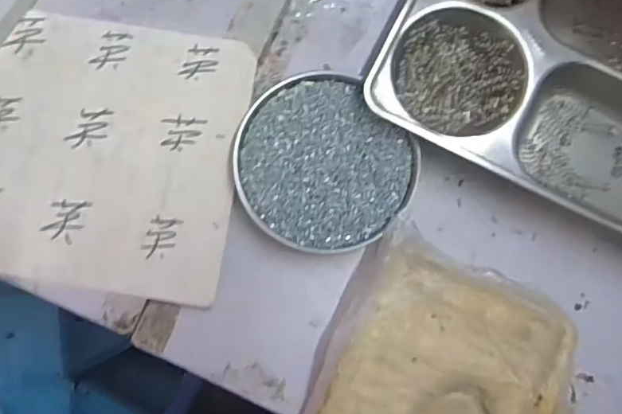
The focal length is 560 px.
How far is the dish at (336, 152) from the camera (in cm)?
42.7
